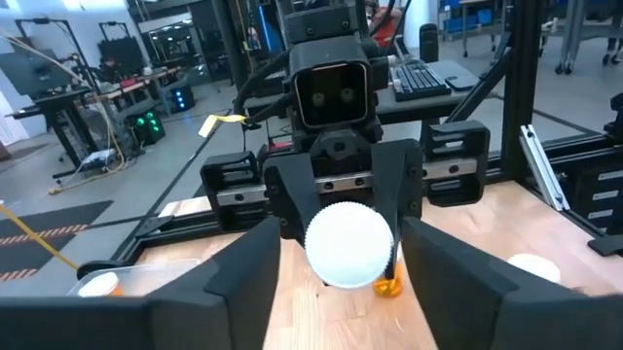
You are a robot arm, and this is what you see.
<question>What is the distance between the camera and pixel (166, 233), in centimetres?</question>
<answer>61.1cm</answer>
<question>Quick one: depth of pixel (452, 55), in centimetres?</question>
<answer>447.3cm</answer>
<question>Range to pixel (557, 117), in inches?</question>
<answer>107.6in</answer>
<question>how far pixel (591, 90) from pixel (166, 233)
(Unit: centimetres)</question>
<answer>405.3cm</answer>
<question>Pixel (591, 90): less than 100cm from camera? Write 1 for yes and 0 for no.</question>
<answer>0</answer>
